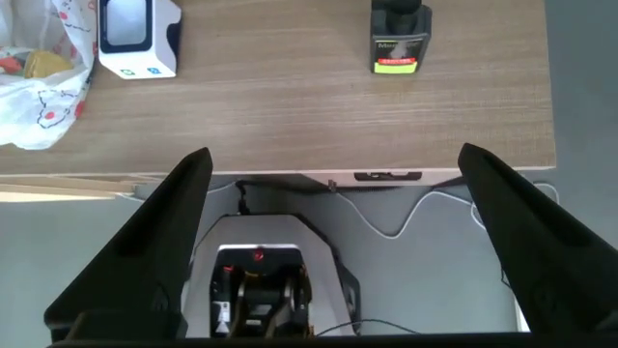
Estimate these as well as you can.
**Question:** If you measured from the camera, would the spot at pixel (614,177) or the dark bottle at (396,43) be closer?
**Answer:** the dark bottle at (396,43)

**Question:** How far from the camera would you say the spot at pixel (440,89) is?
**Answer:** 415 mm

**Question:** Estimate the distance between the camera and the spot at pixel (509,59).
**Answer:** 405 mm

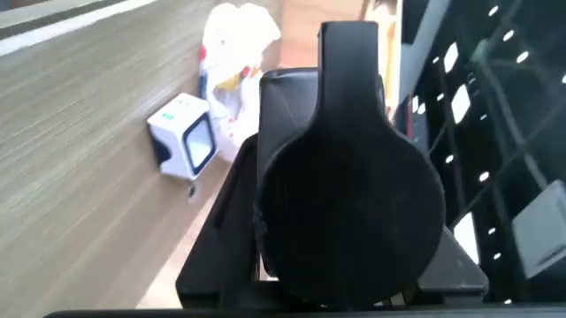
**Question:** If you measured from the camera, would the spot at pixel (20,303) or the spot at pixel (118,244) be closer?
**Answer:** the spot at pixel (20,303)

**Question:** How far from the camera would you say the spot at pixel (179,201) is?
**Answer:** 598 mm

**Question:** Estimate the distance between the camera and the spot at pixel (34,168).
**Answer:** 290 mm

